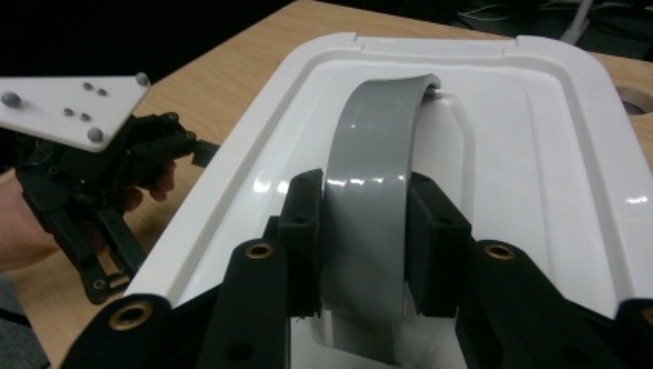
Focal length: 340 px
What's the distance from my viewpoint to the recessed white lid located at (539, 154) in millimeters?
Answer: 166
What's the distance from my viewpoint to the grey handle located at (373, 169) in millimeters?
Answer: 96
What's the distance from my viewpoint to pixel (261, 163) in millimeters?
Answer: 179
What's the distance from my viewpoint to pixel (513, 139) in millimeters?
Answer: 173
